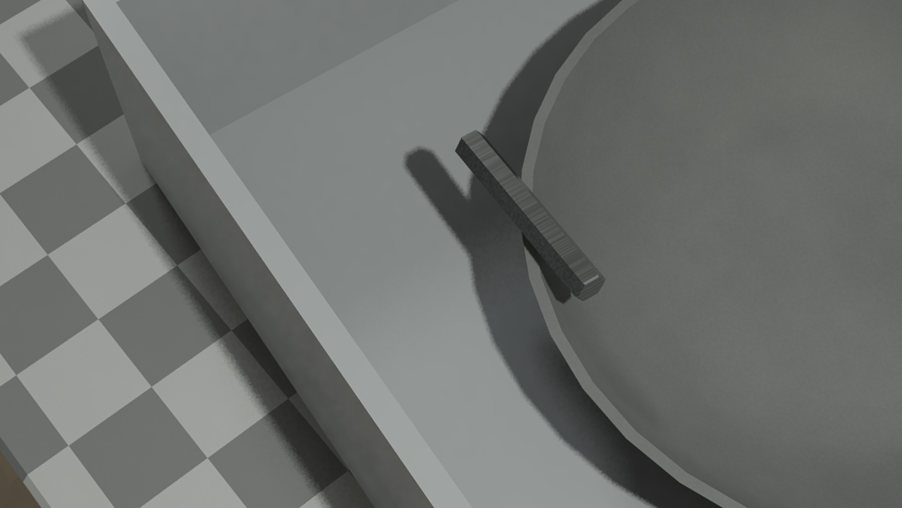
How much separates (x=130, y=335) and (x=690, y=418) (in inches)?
6.07

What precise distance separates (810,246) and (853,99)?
1.95 inches

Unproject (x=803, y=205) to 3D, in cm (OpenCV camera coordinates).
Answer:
(10.0, -1.4, 41.4)

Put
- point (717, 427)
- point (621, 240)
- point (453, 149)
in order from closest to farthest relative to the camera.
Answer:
point (717, 427) < point (621, 240) < point (453, 149)

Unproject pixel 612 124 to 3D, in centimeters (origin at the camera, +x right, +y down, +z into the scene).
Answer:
(4.5, -3.6, 40.6)

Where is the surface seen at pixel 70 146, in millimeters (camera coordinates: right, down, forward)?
(-113, -32, 434)

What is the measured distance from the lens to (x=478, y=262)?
41.1 centimetres

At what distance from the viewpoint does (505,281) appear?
40.8 cm

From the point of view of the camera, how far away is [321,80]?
1.447 feet

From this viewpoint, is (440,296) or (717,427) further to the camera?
(440,296)

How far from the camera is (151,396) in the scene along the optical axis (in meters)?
0.396

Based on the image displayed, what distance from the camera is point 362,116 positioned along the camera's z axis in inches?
17.11

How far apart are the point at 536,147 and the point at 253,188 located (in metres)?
0.090

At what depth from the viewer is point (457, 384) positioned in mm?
393

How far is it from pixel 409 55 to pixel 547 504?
14.7 cm

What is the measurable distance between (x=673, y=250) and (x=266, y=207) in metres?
0.116

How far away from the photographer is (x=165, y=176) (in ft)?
1.324

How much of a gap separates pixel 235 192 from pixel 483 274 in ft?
0.308

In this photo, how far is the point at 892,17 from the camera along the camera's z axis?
16.58 inches

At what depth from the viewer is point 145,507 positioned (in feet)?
1.249

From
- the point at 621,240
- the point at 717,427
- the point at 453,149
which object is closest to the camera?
the point at 717,427

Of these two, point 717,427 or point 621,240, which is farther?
point 621,240
